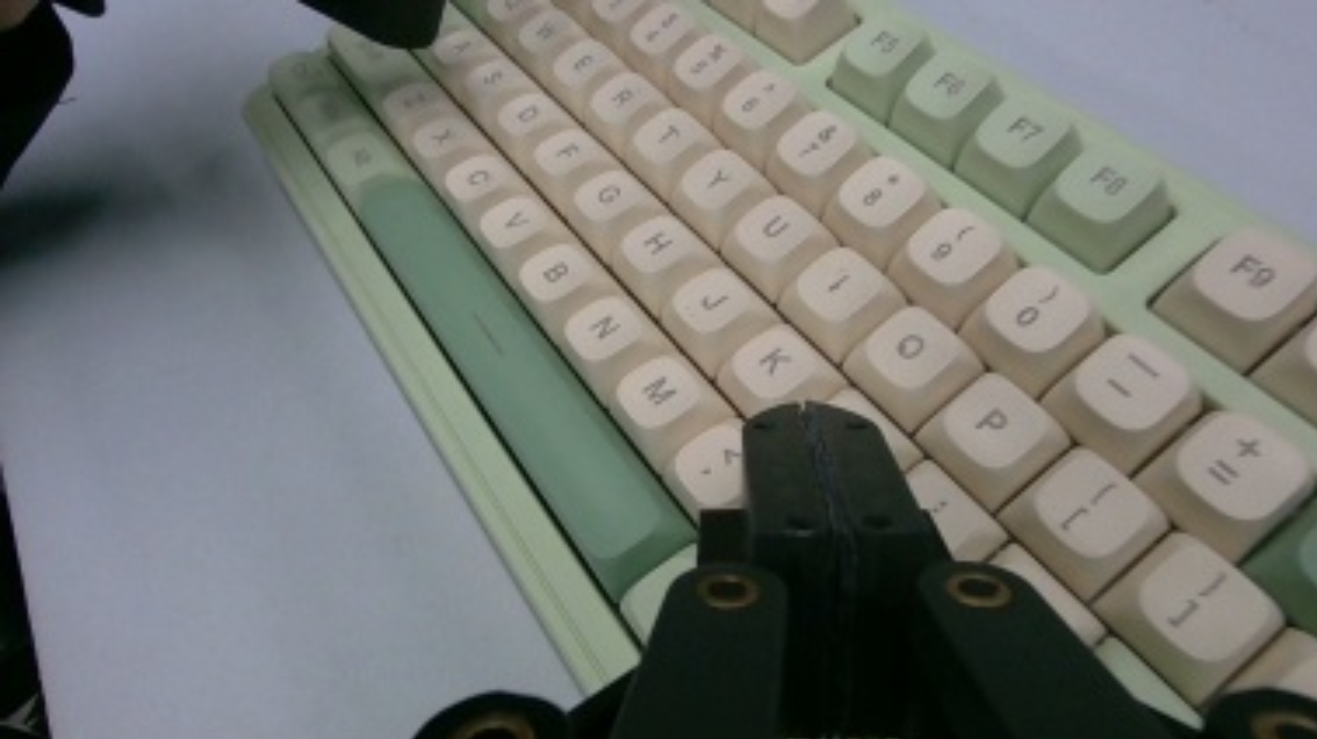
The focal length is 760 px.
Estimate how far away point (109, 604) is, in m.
0.165
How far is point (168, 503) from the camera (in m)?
0.176
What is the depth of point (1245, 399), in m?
0.118
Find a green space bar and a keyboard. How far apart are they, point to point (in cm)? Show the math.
Green space bar: at (611, 507), depth ≈ 12.8 cm
Keyboard: at (681, 217), depth ≈ 16.2 cm
Offset in the image plane ≈ 5.8 cm
Depth offset = 16.2 - 12.8 = 3.4 cm
Total distance = √(offset in the image plane² + depth offset²) = √(5.8² + 3.4²) = 6.7 cm
